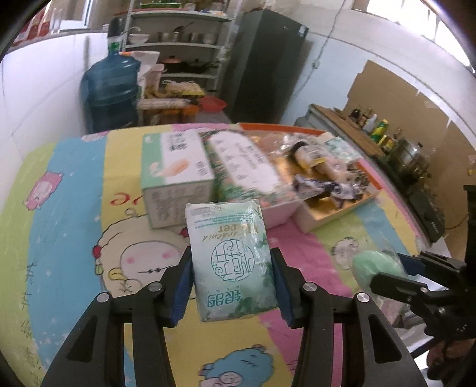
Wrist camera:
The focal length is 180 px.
- the small pale-green tissue pack at (231, 262) span across: 5 cm
- farther object (the green-and-white tissue box | the floral tissue pack at (244, 167)): the floral tissue pack
- range the floral tissue pack at (244, 167) to the small pale-green tissue pack at (231, 262): 12 cm
- measured depth of the small pale-green tissue pack at (231, 262): 10 cm
